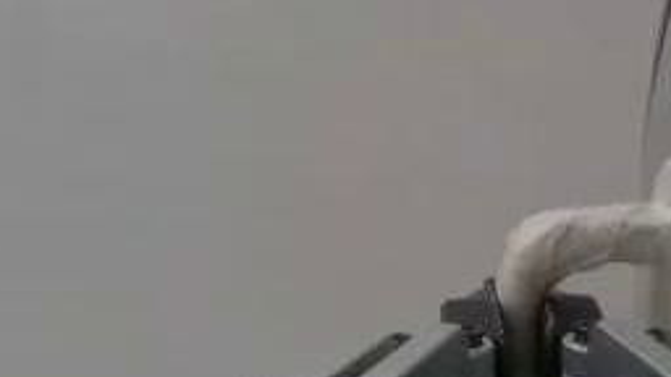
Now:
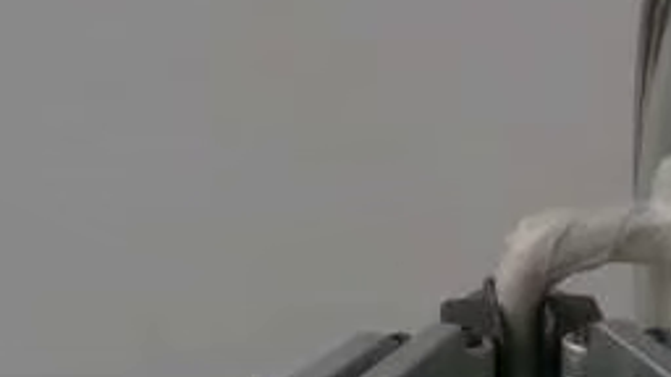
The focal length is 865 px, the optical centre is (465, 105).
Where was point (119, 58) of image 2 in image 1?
[465, 40]
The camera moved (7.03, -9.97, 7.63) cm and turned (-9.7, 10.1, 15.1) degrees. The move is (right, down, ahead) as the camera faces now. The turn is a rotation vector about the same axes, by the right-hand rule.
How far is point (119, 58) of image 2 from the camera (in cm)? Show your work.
Match in image 1: (465, 40)
Lens distortion: small
Corrected for the turn = (465, 40) rotated by (9.7, -10.1, -15.1) degrees = (272, -89)
Shift in x = 272 - 119 = 153 px
Pixels from centre = 272 - 465 = -193 px
Depth = (focal length × move right - pixels from centre × move ahead) / shift = (865 × 7.03 - (-193) × 7.63) / 153 = (6080.95 - (-1472.59)) / 153 = 7553.54 / 153 = 49.4 cm
